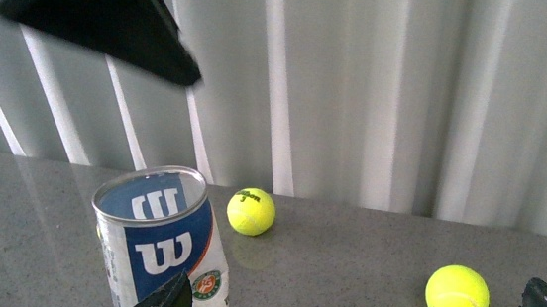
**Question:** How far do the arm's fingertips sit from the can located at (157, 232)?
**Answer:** ~170 millimeters

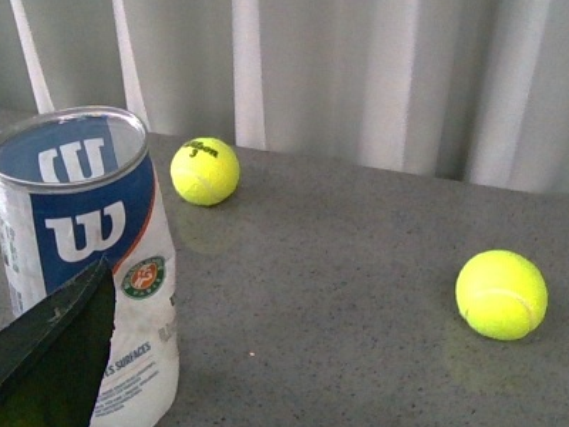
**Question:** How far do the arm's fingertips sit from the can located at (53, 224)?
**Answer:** ~186 millimeters

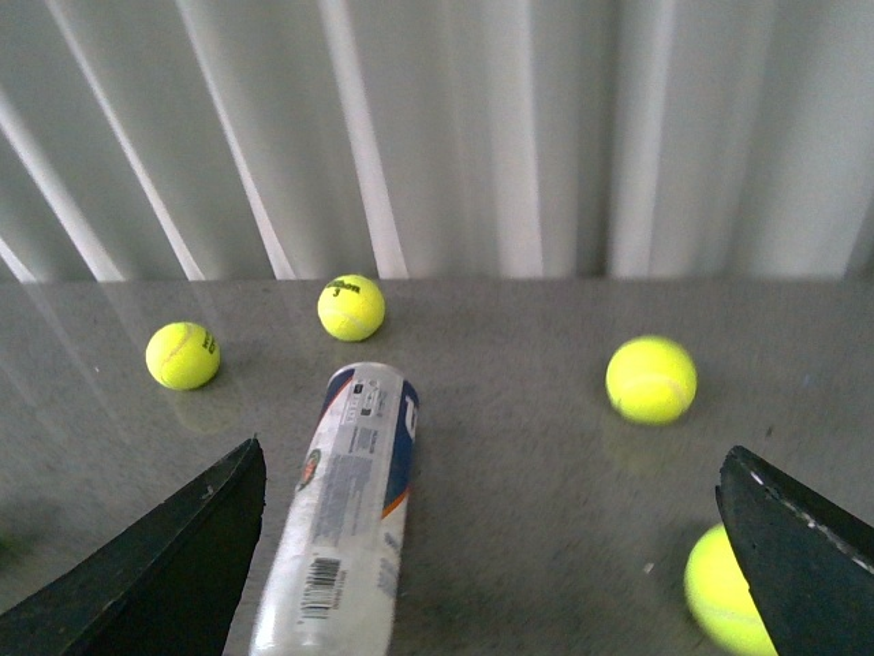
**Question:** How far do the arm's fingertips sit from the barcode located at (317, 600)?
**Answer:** ~233 millimeters

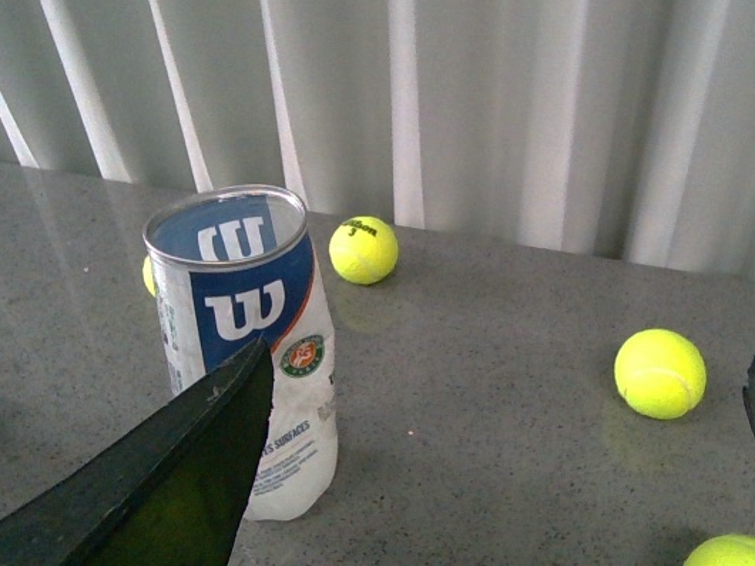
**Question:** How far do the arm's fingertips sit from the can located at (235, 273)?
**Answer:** ~177 millimeters

